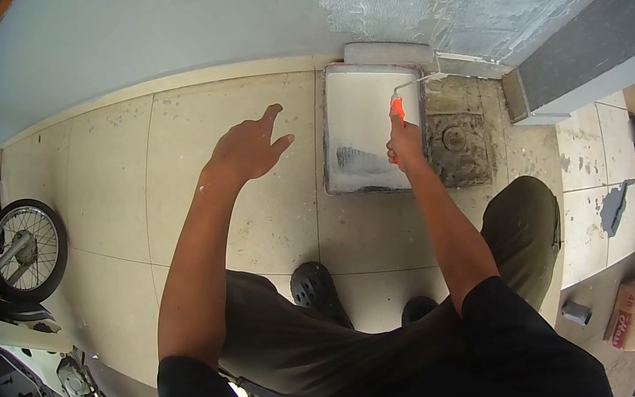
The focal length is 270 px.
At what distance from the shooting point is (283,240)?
760 mm

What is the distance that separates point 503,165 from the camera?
70.1 cm

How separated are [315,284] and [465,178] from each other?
523 mm

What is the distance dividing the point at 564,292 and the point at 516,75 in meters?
0.906

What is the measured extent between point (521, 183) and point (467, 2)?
1.385 ft

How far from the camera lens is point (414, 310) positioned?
2.197ft

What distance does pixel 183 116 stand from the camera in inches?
31.20

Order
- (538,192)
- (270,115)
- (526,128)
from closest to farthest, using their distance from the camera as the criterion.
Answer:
(270,115) < (538,192) < (526,128)

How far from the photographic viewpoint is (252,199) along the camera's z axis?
77.7 cm

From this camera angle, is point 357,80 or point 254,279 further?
point 357,80

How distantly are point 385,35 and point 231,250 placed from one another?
73.1 centimetres

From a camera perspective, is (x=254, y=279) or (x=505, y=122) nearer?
(x=254, y=279)

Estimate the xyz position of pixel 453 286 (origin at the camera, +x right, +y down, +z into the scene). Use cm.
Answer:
(20.9, 14.5, 37.5)

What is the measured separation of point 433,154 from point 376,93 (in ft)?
0.789

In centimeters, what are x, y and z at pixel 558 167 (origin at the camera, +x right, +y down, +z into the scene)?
(84.3, -9.0, 67.9)

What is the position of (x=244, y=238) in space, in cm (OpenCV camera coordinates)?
(-21.4, 11.7, 77.3)

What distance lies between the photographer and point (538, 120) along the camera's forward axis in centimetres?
66.8

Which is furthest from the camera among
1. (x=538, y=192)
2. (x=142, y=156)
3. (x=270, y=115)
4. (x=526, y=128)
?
(x=142, y=156)

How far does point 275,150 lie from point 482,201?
64.4 centimetres

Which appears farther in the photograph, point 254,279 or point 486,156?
point 486,156

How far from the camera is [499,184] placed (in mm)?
707

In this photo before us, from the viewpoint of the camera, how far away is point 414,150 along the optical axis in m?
0.476

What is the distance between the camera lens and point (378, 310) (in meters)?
0.727
